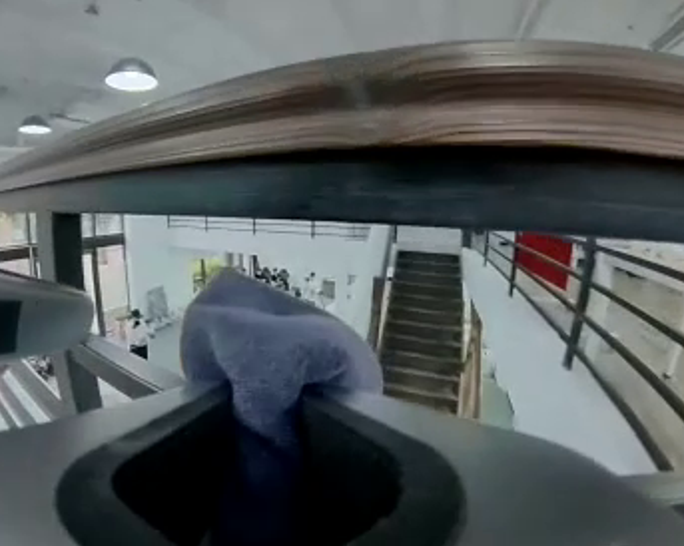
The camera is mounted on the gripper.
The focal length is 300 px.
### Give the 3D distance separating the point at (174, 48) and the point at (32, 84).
about 3.13 m

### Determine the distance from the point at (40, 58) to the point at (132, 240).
about 5.27 m

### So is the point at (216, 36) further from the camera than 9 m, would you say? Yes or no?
no

